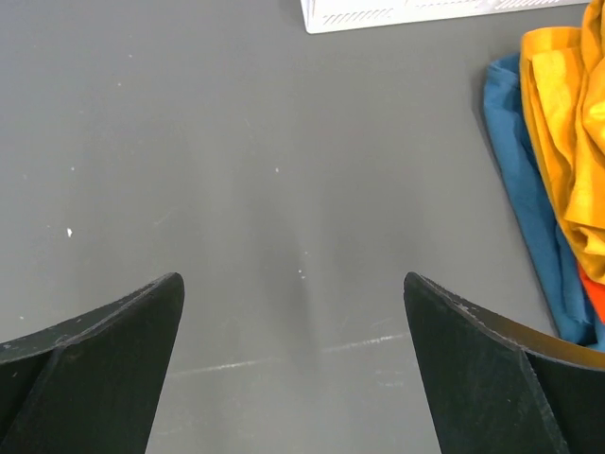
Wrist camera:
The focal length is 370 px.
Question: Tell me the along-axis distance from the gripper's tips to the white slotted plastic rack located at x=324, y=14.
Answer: Approximately 25.7 centimetres.

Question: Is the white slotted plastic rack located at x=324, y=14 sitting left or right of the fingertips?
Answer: Right, that's it.

